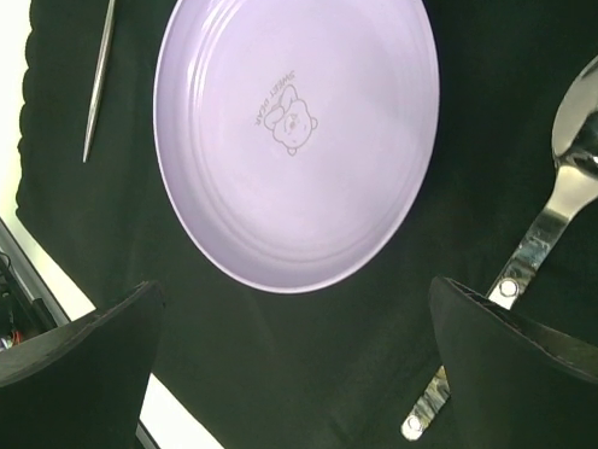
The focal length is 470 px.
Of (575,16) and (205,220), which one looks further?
(205,220)

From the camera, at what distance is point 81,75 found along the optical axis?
0.443 metres

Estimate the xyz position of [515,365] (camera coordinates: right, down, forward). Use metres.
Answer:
(0.043, 0.028, 0.092)

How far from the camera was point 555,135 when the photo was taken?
0.652ft

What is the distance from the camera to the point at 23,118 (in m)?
0.531

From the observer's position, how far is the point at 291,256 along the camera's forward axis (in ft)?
0.974

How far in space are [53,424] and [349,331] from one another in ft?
0.702

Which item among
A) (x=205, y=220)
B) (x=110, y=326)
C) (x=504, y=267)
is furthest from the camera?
(x=205, y=220)

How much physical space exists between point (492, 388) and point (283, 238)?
8.13 inches

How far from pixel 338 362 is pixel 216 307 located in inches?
4.40

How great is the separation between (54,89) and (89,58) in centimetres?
7.5

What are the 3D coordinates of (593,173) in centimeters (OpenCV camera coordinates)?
(11.9, -2.1, 18.9)

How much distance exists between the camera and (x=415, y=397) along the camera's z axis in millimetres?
259

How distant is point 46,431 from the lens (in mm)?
82

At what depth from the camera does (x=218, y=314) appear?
1.165 ft

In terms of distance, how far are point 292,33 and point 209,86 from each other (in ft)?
0.234

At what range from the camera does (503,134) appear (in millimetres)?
218

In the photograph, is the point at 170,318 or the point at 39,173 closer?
the point at 170,318

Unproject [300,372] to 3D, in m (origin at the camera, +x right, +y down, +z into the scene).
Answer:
(0.001, 0.098, 0.310)

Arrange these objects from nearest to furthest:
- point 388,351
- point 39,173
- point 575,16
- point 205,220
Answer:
point 575,16
point 388,351
point 205,220
point 39,173

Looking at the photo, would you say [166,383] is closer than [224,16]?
No

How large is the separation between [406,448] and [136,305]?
204 mm

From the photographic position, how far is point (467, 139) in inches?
9.00
